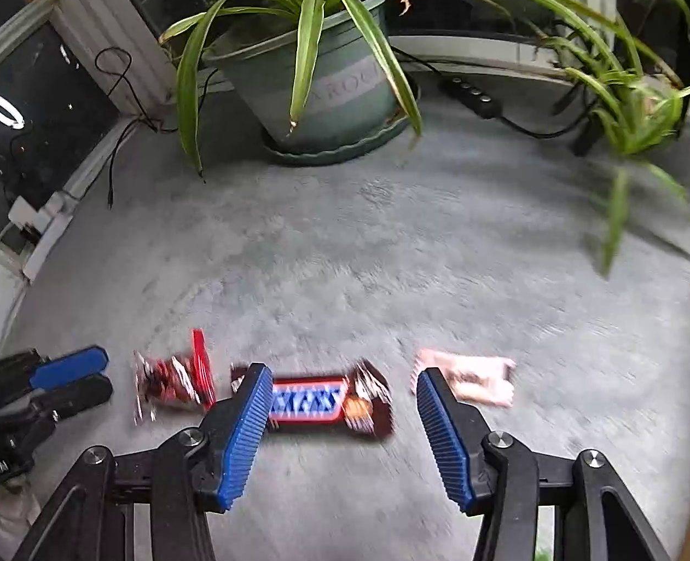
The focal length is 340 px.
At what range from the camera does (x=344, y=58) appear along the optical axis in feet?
0.63

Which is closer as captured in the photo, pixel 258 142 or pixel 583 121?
pixel 583 121

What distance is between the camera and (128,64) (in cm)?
44.0

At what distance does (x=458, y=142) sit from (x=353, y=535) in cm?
26.6

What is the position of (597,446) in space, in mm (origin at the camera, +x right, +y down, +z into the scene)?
(123, 79, 114)

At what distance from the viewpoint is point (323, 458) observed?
0.15 m

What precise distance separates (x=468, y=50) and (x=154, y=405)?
435 mm

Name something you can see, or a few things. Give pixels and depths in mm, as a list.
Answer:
- red bag [172, 380]: 173 mm
- pink wrapper [470, 380]: 153 mm

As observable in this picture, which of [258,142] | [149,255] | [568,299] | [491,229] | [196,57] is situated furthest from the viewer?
[258,142]

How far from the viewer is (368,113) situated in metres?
0.24

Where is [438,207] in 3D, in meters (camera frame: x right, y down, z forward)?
(0.061, -0.047, 0.210)

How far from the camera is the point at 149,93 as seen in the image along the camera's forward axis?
1.665ft

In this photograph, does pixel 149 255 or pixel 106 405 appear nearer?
pixel 106 405

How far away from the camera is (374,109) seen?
23.8 cm

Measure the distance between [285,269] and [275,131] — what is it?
0.12 metres

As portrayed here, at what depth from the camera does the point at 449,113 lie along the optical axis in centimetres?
25.6

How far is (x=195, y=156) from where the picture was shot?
157 mm

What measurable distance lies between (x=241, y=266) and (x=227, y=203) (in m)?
0.08
